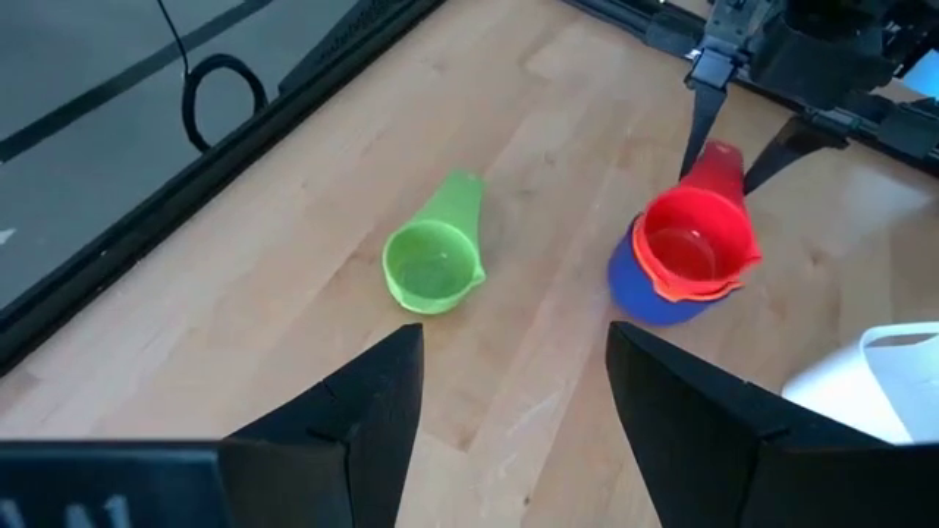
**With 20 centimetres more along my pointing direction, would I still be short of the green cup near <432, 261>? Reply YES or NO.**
YES.

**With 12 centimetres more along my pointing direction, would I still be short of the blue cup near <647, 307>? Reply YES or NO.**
YES.

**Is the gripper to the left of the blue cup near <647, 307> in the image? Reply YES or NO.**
YES.

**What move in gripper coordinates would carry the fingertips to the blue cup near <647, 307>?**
11.3 centimetres to the right, 8.6 centimetres down, 21.3 centimetres forward.

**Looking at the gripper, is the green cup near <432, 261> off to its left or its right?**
Left.

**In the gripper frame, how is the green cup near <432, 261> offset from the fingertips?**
4.2 centimetres to the left, 6.2 centimetres down, 24.2 centimetres forward.

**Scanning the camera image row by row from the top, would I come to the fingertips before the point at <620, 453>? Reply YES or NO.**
YES.

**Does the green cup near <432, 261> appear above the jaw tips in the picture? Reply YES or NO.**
YES.

